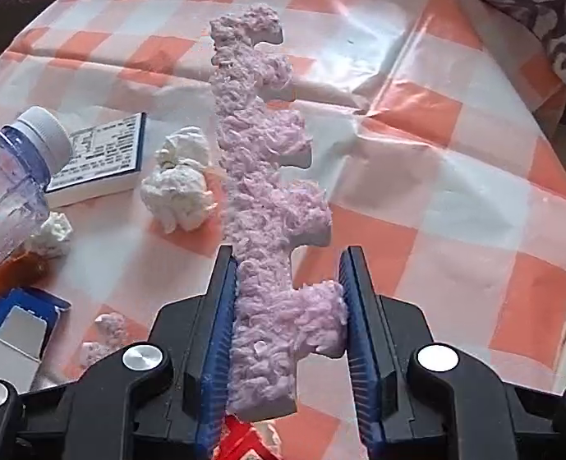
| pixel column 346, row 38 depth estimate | 37 cm |
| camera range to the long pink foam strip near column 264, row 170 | 13 cm |
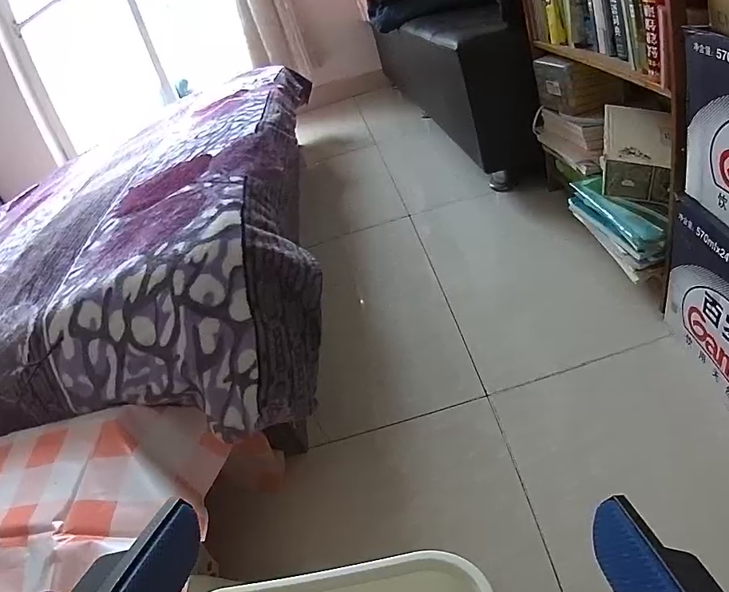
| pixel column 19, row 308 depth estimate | 60 cm |
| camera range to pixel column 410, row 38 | 134 cm |
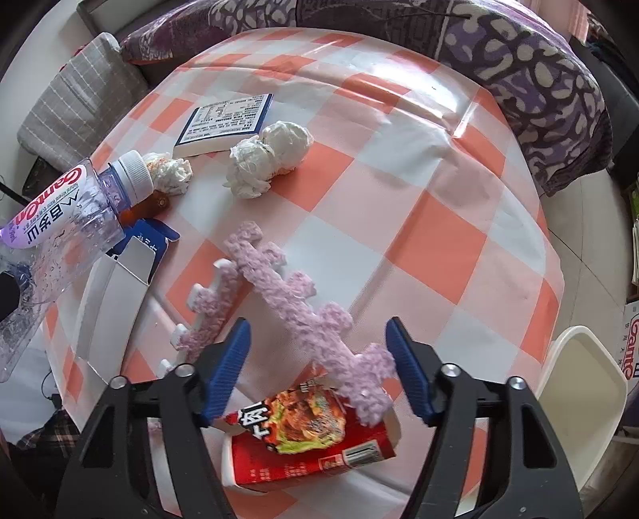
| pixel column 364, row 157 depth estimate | 17 cm |
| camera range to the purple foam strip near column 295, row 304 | 12 cm |
